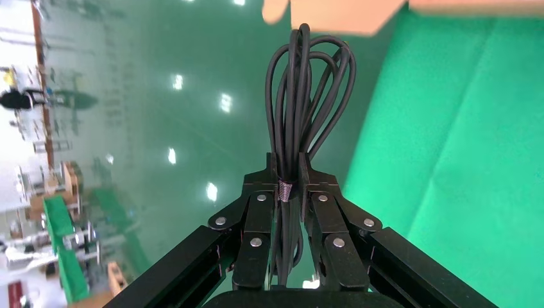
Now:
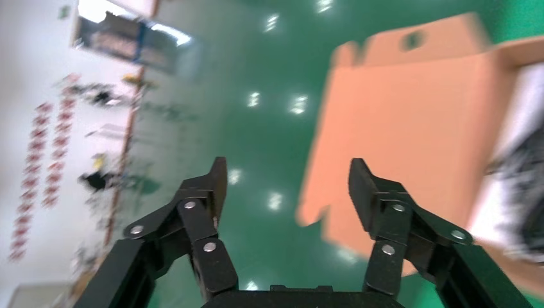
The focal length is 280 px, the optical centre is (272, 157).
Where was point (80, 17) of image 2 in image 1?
out of view
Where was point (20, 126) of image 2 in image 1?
out of view
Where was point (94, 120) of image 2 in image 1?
out of view
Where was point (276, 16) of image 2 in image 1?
out of view
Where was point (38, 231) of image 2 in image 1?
out of view
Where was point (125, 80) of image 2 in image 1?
out of view
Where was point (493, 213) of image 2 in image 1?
out of view
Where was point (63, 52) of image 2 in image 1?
out of view
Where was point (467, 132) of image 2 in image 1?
out of view
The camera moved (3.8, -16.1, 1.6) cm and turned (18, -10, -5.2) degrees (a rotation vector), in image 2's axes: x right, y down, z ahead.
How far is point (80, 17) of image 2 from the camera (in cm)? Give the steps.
Match in image 1: out of view, so can't triangulate
Depth by eye ≈ 341.0 cm
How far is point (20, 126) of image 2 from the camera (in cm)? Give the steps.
Match in image 1: out of view, so can't triangulate
Depth by eye ≈ 354.4 cm
